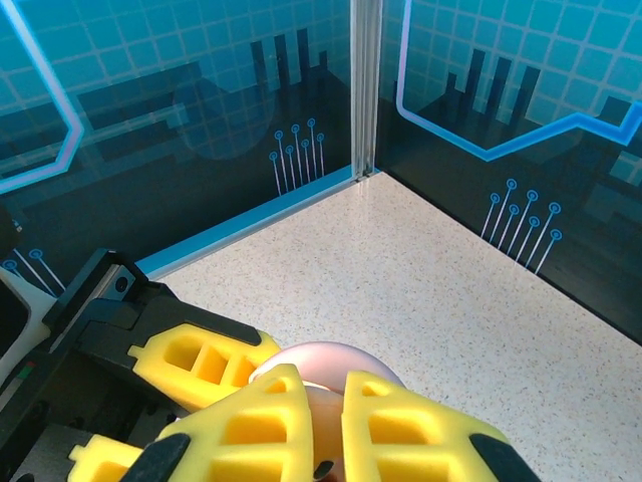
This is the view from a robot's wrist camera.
(1) Compared with the spot at pixel (484, 359), is the spot at pixel (150, 181) farther from the camera?
Solution: Yes.
(2) Compared with the spot at pixel (278, 199), is the spot at pixel (139, 28) farther from the camera?
Solution: No.
(3) Compared with the spot at pixel (624, 448), is the spot at pixel (451, 124) farther from the camera?
Solution: Yes.
(4) What's the z-distance of the spot at pixel (558, 240) from the camera?
Solution: 0.586 m.
